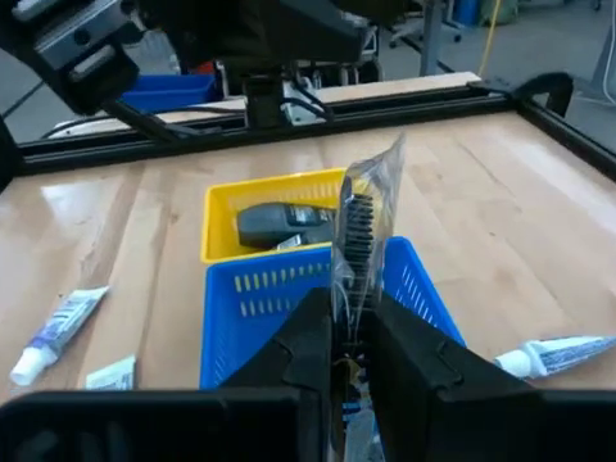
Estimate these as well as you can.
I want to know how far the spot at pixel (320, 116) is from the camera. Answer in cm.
Maybe 58.2 cm.
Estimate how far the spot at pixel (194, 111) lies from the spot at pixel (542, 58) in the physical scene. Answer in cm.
345.8 cm
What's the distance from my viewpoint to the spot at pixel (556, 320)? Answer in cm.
Approximately 31.4 cm.
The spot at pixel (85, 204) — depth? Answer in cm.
48.8 cm from the camera.
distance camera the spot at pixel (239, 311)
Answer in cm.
About 32.3 cm.
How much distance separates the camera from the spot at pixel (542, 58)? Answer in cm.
Close to 325.0 cm.
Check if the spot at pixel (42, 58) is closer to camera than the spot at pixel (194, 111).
Yes.
